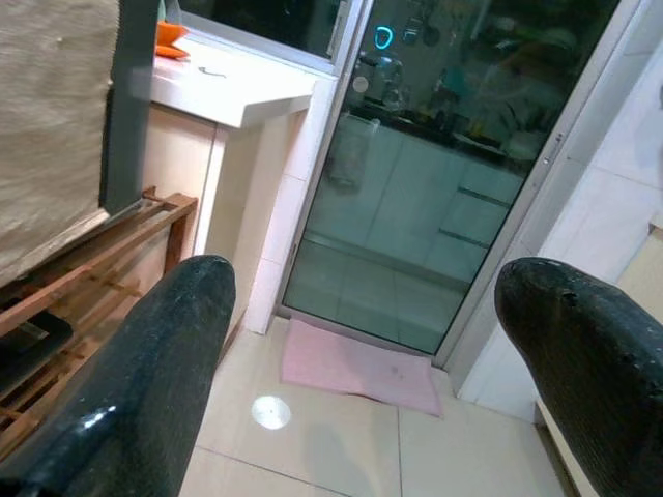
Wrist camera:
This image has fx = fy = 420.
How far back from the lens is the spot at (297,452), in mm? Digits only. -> 1001
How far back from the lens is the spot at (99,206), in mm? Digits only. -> 433
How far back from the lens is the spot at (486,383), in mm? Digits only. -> 1310
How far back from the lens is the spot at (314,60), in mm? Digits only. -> 1053
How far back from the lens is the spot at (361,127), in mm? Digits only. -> 1227
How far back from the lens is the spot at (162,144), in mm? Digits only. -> 630
